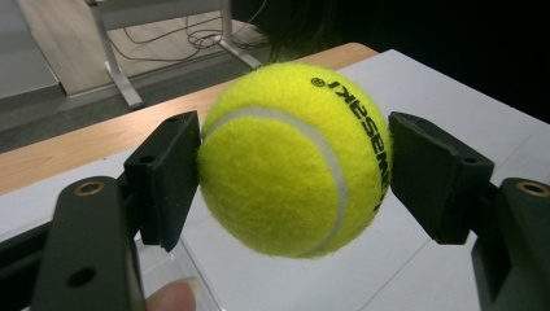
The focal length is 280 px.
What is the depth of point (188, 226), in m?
0.273
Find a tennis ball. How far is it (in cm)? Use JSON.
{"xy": [295, 158], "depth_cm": 8.2}
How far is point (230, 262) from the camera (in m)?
0.252
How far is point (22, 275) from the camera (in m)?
0.063
